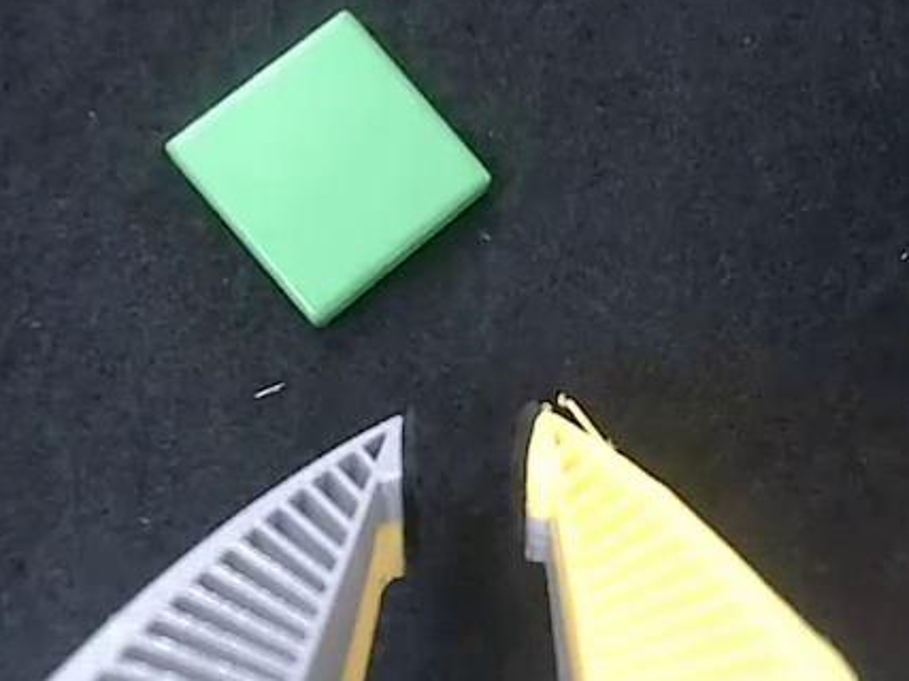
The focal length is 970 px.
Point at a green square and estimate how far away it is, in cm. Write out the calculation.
Pixel: (326, 164)
Edges: (253, 76), (407, 256)
Span in pixels = √((407 − 253)² + (256 − 76)²) = 237 px
True span ≈ 3.4 cm
Distance from the camera = focal length × true span ÷ span in pixels = 970 × 3.4 ÷ 237 = 13.9 cm
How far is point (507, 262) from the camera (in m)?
0.148
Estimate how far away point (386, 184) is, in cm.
14.0
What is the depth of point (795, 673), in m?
0.086
